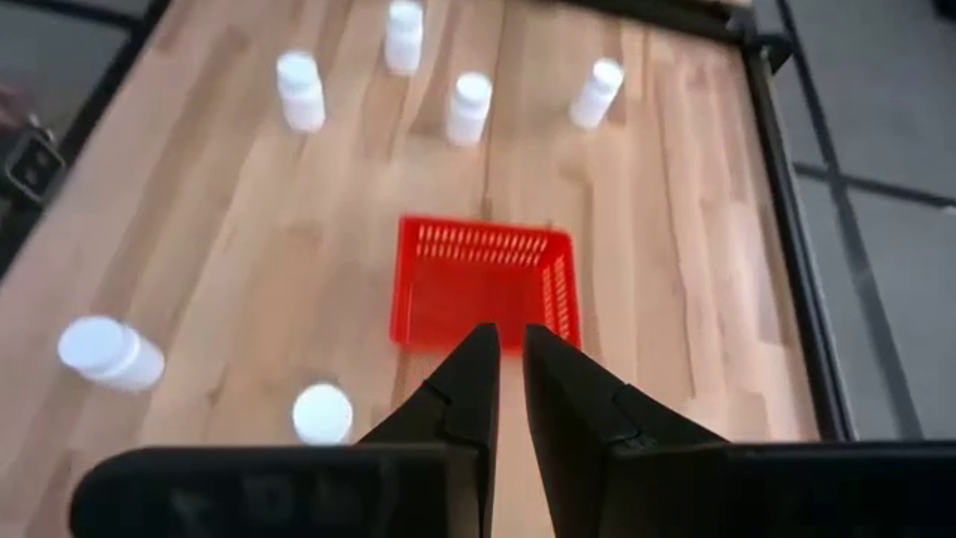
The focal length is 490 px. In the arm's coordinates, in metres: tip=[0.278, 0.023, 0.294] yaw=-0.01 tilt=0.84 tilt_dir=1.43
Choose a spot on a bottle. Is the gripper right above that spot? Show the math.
Bottle: pixel (300, 84)
Spot straight below the gripper: (435, 464)
Gap right in the picture ~ -0.141 m
Gap up in the picture ~ 0.317 m
Picture right, in the arm's axes = (cos(yaw), sin(yaw)) = (cos(-0.01), sin(-0.01)) = (1.000, -0.010)
Picture up, in the arm's axes = (-sin(yaw), cos(yaw)) = (0.010, 1.000)
Move = gap right * picture right + gap up * picture up = -0.141 * (1.000, -0.010) + 0.317 * (0.010, 1.000) = (-0.138, 0.318) m
New position = tip + move = (0.278, 0.023) + (-0.138, 0.318) = (0.140, 0.341) m
Distance to move = sqrt((-0.138)**2 + 0.318**2) = 0.347 m
Lined up (within 0.02 m)? 0.347 >= 0.02, so no
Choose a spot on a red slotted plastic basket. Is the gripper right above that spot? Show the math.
Red slotted plastic basket: pixel (483, 274)
Spot straight below the gripper: (435, 464)
Gap right in the picture ~ 0.038 m
Gap up in the picture ~ 0.168 m
Picture right, in the arm's axes = (cos(yaw), sin(yaw)) = (cos(-0.01), sin(-0.01)) = (1.000, -0.010)
Picture up, in the arm's axes = (-sin(yaw), cos(yaw)) = (0.010, 1.000)
Move = gap right * picture right + gap up * picture up = 0.038 * (1.000, -0.010) + 0.168 * (0.010, 1.000) = (0.040, 0.168) m
New position = tip + move = (0.278, 0.023) + (0.040, 0.168) = (0.318, 0.191) m
Distance to move = sqrt(0.040**2 + 0.168**2) = 0.173 m
Lined up (within 0.02 m)? 0.173 >= 0.02, so no
